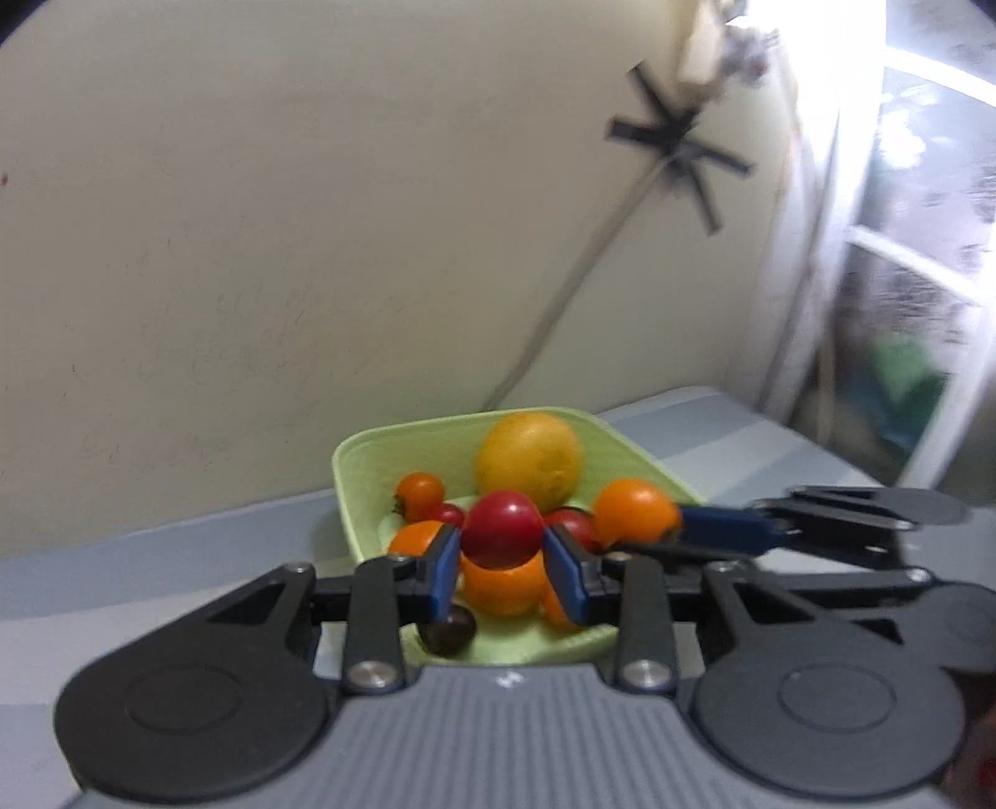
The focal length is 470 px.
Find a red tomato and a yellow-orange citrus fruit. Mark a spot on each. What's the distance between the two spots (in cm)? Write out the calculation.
Red tomato: pixel (502, 529), depth ≈ 13.7 cm
Yellow-orange citrus fruit: pixel (530, 461), depth ≈ 24.8 cm
Difference in the image plane ≈ 1.9 cm
Depth difference = 24.8 - 13.7 = 11.1 cm
Straight-line distance = √(difference in the image plane² + depth difference²) = √(1.9² + 11.1²) = 11.3 cm
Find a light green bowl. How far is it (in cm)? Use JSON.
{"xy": [361, 473], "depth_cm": 25.3}
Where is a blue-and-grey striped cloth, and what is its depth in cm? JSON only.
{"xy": [716, 430], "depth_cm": 42.6}
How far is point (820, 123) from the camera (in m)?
0.376
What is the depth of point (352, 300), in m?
0.244
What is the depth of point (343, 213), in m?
0.214
